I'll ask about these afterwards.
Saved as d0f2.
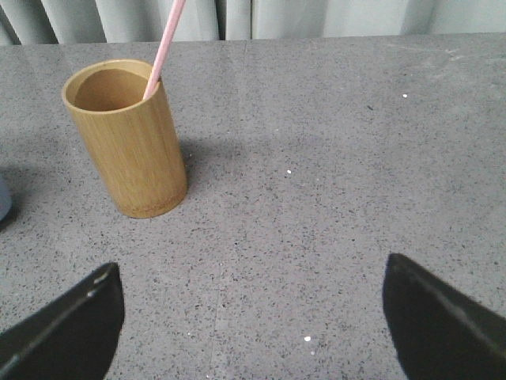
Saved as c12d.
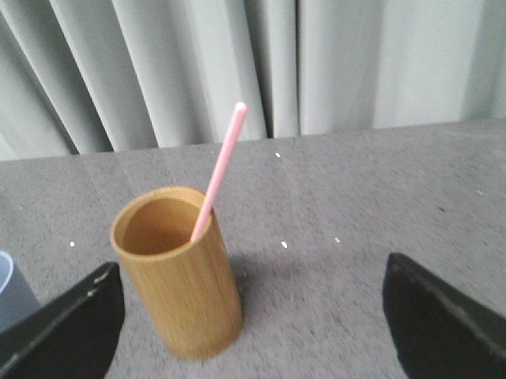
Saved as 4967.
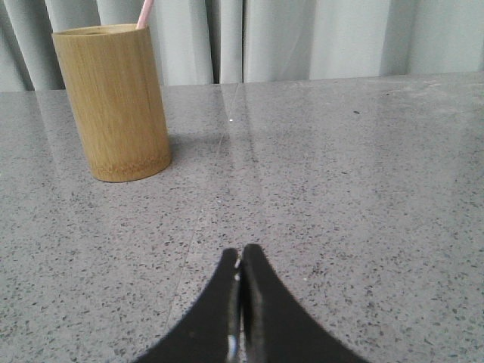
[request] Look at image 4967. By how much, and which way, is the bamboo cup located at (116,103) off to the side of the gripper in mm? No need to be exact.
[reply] left by 106
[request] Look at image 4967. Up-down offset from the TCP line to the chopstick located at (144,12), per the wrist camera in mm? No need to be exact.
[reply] up by 86
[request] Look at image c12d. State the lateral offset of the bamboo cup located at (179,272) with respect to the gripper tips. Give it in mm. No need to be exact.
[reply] left by 54
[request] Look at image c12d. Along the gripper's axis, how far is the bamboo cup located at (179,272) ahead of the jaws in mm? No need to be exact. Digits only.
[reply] 135
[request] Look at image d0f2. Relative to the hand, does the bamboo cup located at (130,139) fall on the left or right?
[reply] left
